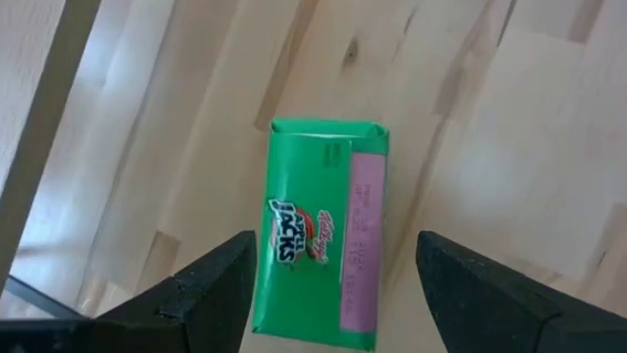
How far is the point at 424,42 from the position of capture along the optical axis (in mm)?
229

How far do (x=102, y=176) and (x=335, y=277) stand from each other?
0.239 metres

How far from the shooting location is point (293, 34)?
0.811 ft

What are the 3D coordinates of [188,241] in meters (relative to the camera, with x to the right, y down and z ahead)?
(-0.091, 0.047, 0.256)

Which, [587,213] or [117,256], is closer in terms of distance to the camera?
[587,213]

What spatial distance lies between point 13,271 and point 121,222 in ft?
0.370

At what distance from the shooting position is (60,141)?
28.4 cm

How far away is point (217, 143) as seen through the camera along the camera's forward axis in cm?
25.5

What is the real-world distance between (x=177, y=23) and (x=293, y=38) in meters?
0.092

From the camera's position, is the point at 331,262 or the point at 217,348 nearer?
the point at 217,348

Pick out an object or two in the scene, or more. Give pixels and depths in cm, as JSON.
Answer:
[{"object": "green box", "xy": [323, 244], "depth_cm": 11.1}]

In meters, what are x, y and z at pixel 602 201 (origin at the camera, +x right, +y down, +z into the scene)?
(0.163, 0.014, 0.204)

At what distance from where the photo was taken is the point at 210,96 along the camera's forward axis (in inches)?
10.16

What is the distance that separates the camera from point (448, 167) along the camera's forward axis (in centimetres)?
22.2

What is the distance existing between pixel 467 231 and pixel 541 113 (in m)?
0.082

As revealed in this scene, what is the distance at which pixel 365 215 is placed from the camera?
11.0 centimetres

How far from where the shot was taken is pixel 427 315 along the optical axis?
0.723ft
